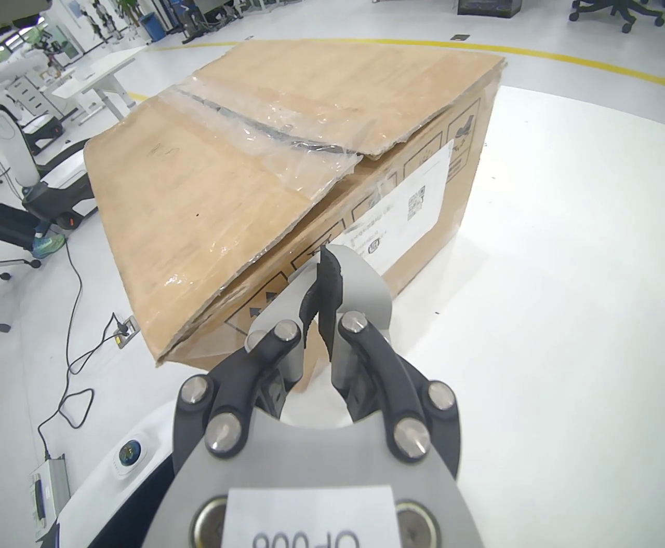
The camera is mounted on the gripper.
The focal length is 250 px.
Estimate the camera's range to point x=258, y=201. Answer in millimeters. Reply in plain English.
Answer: 112 mm or so.
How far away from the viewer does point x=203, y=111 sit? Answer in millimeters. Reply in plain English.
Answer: Estimated at 173 mm.
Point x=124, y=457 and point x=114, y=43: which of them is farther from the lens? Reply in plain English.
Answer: Probably point x=114, y=43.
